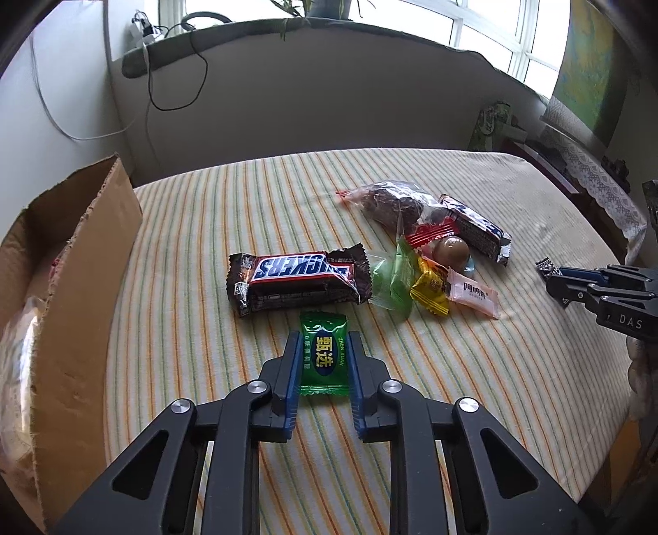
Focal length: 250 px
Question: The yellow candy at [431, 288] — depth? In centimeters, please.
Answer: 14.1

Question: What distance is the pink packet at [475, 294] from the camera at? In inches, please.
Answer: 5.6

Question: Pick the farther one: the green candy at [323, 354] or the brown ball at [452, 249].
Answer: brown ball

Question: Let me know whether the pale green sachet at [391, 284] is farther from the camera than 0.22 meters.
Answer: no

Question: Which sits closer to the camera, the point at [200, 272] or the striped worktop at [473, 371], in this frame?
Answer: striped worktop at [473, 371]

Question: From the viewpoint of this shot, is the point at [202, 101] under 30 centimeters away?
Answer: no

